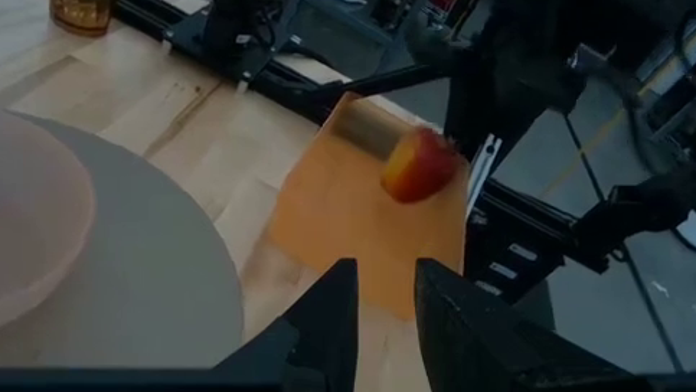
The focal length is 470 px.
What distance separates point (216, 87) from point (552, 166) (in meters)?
3.131

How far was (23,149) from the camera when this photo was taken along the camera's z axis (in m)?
0.325

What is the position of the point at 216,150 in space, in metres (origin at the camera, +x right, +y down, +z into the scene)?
(-0.143, -0.050, 0.510)

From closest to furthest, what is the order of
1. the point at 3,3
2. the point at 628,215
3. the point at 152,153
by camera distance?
the point at 152,153
the point at 3,3
the point at 628,215

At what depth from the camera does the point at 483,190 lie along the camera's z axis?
68.8 centimetres

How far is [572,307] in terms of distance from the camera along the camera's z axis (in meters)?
2.278

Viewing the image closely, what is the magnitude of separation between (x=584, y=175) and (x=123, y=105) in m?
3.530

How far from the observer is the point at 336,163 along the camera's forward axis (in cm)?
59.3

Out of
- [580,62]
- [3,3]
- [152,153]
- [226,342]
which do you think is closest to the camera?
[226,342]

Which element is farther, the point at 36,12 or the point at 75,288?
the point at 36,12

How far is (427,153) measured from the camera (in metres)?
0.540

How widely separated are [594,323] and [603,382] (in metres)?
2.582

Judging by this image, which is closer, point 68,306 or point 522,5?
point 68,306

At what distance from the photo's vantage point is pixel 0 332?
290mm

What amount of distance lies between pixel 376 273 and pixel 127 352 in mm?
247

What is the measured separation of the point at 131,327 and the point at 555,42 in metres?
0.410

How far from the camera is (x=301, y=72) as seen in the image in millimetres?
731

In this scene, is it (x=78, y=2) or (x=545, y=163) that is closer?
(x=78, y=2)

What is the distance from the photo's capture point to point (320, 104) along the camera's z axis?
2.066ft

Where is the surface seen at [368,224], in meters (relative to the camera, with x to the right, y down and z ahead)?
(0.023, 0.032, 0.536)

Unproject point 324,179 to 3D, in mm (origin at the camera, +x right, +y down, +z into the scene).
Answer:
(-28, -20, 559)

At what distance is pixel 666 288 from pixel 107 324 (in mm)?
3409

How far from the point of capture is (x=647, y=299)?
2.696 meters
